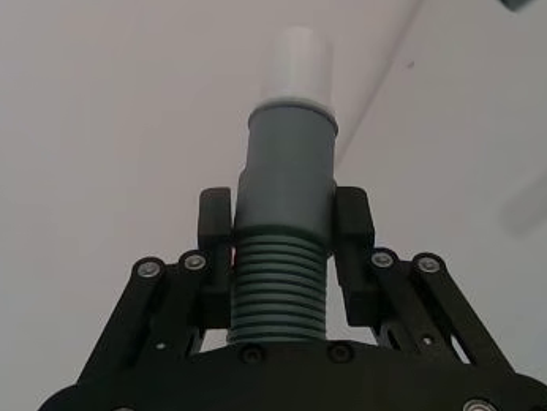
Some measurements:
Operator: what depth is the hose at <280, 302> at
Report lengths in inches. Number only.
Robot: 5.7
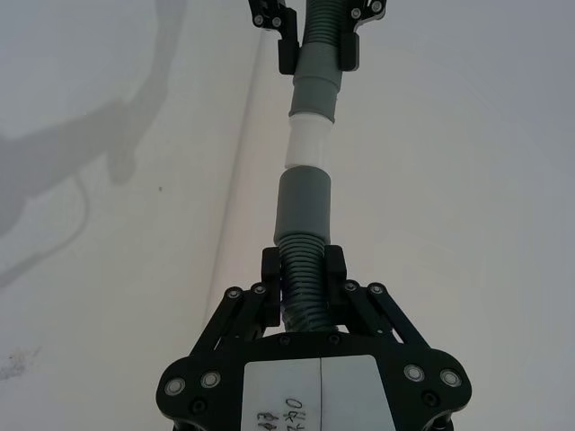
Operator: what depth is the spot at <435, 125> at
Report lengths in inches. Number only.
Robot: 17.3
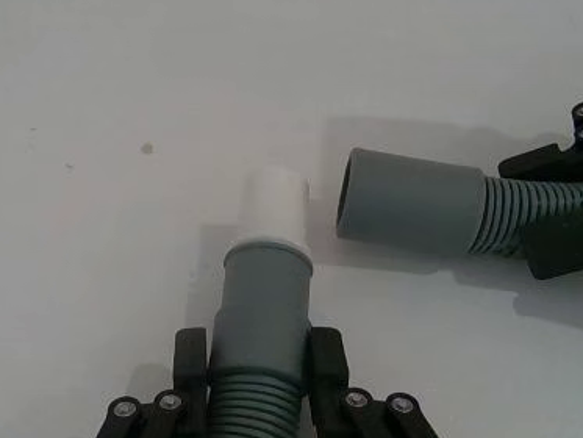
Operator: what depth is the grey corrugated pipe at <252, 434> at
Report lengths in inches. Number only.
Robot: 5.3
